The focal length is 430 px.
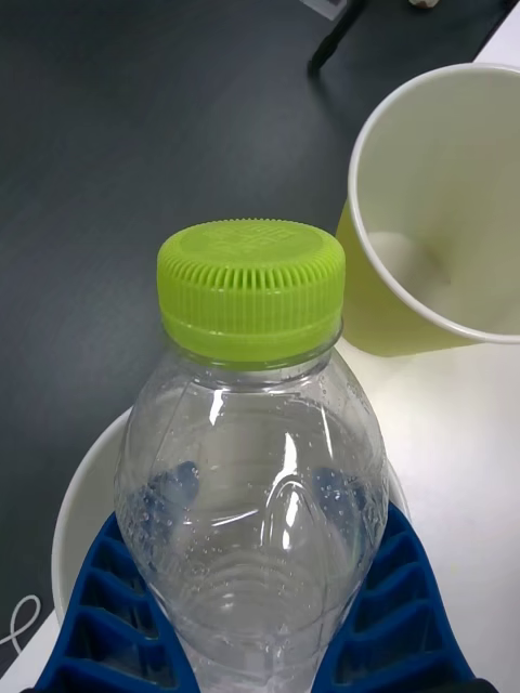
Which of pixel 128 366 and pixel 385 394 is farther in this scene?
pixel 128 366

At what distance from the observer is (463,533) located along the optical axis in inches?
18.66

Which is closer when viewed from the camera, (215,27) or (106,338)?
(106,338)

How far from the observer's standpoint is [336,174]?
1314 mm

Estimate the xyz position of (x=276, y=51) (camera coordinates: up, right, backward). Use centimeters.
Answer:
(98.5, 6.1, -139.7)

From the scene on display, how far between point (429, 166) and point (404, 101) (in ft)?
0.337

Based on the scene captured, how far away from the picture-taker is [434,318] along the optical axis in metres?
0.275

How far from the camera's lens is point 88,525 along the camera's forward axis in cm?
26.7

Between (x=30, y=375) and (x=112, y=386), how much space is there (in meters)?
0.234

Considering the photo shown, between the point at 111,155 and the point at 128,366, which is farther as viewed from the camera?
the point at 111,155

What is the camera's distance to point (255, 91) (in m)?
1.368

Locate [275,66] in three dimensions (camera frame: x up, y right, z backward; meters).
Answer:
(0.927, 0.057, -1.386)

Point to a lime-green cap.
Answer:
(252, 284)

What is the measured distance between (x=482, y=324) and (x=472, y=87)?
208 millimetres

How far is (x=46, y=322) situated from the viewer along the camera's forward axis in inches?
47.76

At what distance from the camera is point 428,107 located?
330mm

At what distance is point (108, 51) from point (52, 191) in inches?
20.75

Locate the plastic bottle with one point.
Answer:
(256, 509)

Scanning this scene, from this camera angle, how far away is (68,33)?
1400mm
